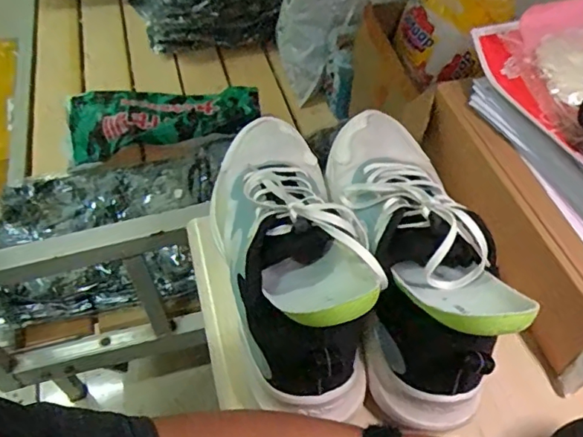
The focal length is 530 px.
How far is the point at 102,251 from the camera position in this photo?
591mm

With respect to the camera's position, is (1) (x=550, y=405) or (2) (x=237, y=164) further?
(2) (x=237, y=164)

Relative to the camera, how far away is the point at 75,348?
0.764m

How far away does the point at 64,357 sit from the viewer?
2.483 ft

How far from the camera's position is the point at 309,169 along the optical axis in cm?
46.5

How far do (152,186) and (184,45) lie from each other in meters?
0.459

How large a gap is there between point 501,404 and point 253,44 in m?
1.039

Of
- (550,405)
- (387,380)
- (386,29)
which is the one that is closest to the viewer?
(387,380)

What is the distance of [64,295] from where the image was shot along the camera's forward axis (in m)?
0.765

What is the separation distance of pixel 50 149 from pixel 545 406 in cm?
95.1

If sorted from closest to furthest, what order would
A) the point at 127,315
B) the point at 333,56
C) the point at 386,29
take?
1. the point at 127,315
2. the point at 386,29
3. the point at 333,56

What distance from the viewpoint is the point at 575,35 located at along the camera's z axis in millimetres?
463

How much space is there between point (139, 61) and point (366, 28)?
1.873 ft

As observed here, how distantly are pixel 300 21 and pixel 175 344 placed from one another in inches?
26.91

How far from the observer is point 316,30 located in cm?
103.7

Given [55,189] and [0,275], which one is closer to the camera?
[0,275]

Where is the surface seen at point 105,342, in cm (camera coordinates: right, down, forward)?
(-27.1, 18.2, 76.7)

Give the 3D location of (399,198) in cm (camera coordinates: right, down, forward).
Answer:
(7.9, -1.4, 38.6)

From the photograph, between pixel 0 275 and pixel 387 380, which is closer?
pixel 387 380

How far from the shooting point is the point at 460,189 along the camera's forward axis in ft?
1.537

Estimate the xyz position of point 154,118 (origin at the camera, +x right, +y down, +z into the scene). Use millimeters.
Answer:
(-259, -188, 990)

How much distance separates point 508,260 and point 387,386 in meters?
0.146

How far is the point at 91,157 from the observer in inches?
37.99
